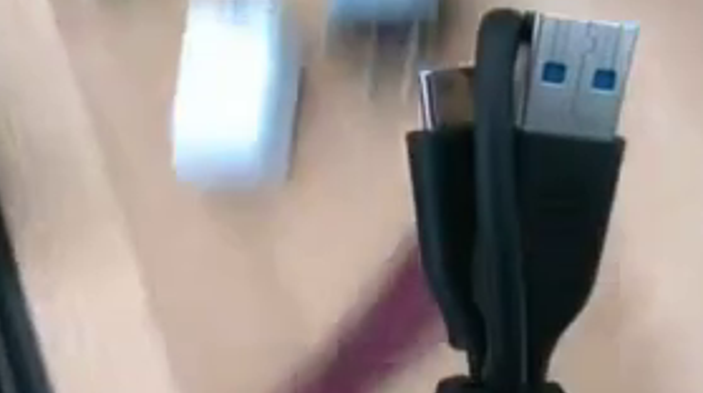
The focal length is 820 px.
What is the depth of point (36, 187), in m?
0.300
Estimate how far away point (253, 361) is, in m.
0.268
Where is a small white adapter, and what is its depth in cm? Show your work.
Position in the image: (235, 96)
Edge pixels: (178, 80), (296, 94)
Apparent size = sqrt((296 - 178)^2 + (94 - 80)^2) = 119 px
Real size ≈ 3.9 cm
Depth = focal length * real size / apparent size = 820 * 3.9 / 119 = 26.9 cm
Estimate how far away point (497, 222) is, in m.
0.096
